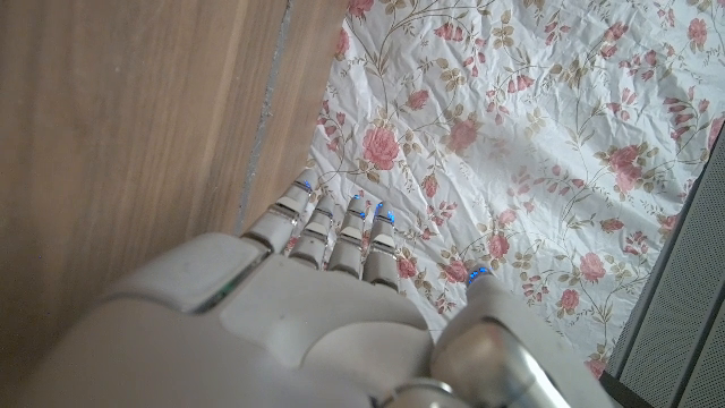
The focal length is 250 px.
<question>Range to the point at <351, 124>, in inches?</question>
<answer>About 21in.</answer>
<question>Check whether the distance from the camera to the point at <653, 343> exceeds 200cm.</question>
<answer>No.</answer>
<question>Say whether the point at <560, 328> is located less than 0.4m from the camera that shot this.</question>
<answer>No.</answer>
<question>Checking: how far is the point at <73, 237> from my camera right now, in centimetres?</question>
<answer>About 11cm.</answer>
